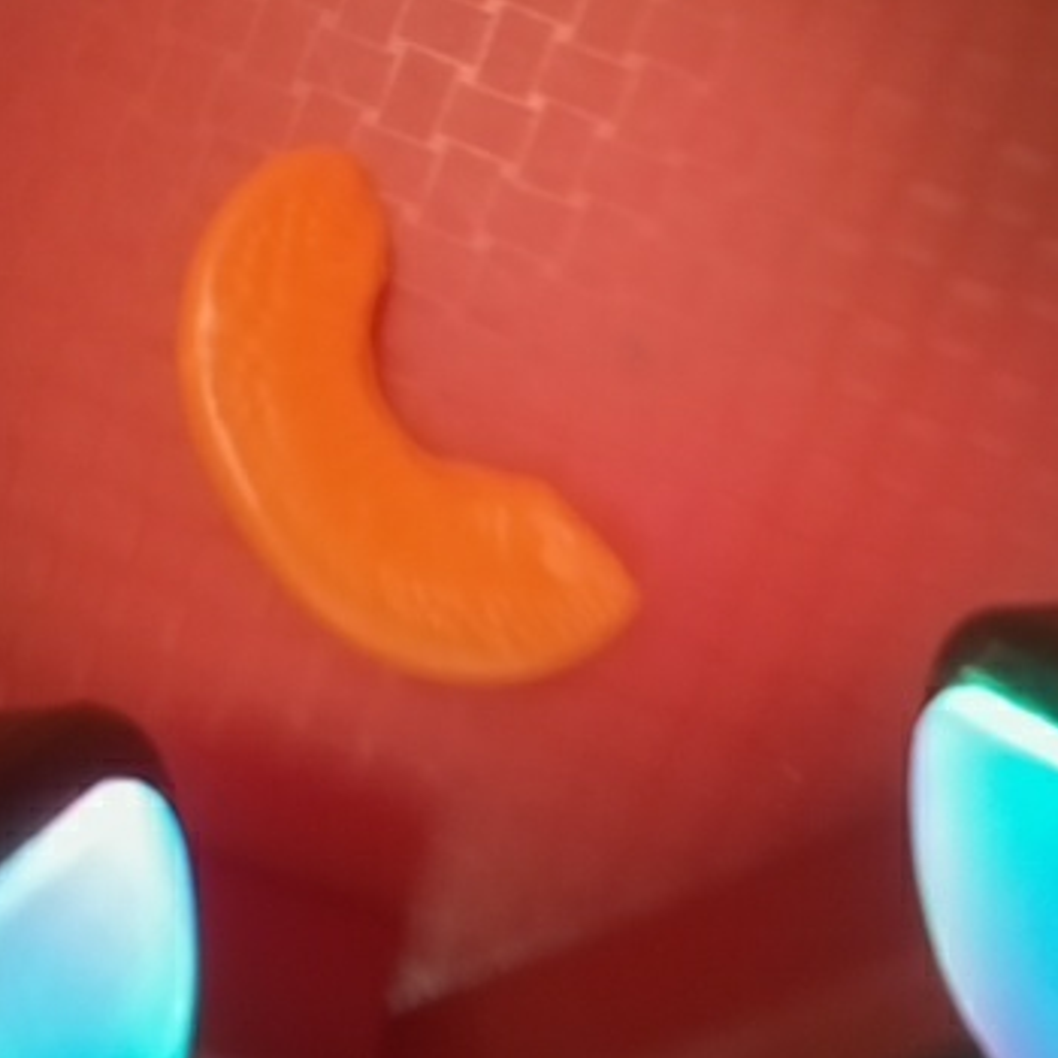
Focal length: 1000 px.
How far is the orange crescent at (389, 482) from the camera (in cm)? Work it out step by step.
Actual size ≈ 5.7 cm
Opposite edges: (215, 217), (521, 682)
Apparent size = sqrt((521 - 215)^2 + (682 - 217)^2) = 557 px
Distance from the camera = focal length * actual size / apparent size = 1000 * 5.7 / 557 = 10.2 cm
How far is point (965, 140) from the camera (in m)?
0.111
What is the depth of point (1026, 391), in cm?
11.1
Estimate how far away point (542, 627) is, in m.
0.101
